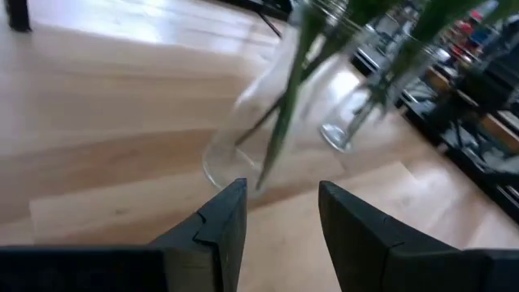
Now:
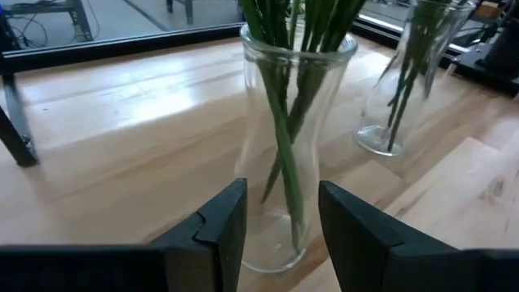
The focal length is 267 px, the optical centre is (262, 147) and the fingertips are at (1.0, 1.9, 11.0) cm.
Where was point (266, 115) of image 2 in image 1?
[283, 61]
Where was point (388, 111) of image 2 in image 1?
[351, 119]
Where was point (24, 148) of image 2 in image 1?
[23, 11]
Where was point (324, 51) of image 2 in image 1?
[356, 23]
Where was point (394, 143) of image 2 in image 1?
[348, 144]
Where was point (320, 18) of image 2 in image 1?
[363, 0]
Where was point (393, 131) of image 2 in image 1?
[349, 135]
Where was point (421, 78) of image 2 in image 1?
[380, 106]
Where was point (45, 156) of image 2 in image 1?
[37, 29]
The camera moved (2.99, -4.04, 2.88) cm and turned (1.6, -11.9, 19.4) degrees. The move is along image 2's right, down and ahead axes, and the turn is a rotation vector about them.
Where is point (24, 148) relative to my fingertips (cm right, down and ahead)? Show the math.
Match in image 1: (23, 11)
Lens distortion: small
Without the rotation = (23, 11) rotated by (-1.6, 11.9, -19.4) degrees = (85, 104)
Disparity in x = 85 − 24 = 61 px
Pixels from centre = 85 − 262 = -177 px
Depth = (focal length × move right − pixels from centre × move ahead) / disparity = (267 × 2.99 − (-177) × 2.88) / 61 = (798.33 − (-509.76)) / 61 = 1308.09 / 61 = 21.4 cm
Right of the camera ≈ -19.4 cm
Down from the camera ≈ 0.1 cm
From the fingertips = (right, down, depth) − fingertips = (-19.4, 0.1, 21.4) − (1.0, 1.9, 11.0) = (-20.4, -1.8, 10.4) cm
Would closing now pinch that exact spot? no
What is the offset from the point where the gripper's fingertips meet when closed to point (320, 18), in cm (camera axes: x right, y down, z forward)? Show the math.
Match in image 1: (363, 0)
Lens distortion: small
Without the rotation = (363, 0) rotated by (-1.6, 11.9, -19.4) degrees = (369, -39)
Disparity in y = -39 − 18 = -57 px
Pixels from centre = -39 − 147 = -186 px
Depth = (focal length × move down − pixels from centre × move ahead) / disparity = (267 × (-4.04) − (-186) × 2.88) / (-57) = (-1078.68 − (-535.68)) / (-57) = -543 / (-57) = 9.5 cm
Right of the camera = (x − centre x) × depth / focal length = (320 − 262) × 9.5 / 267 = 2.1 cm
Down from the camera = (y − centre y) × depth / focal length = (18 − 147) × 9.5 / 267 = -4.6 cm
From the fingertips = (right, down, depth) − fingertips = (2.1, -4.6, 9.5) − (1.0, 1.9, 11.0) = (1.1, -6.5, -1.5) cm
Would closing now pinch that exact spot? no
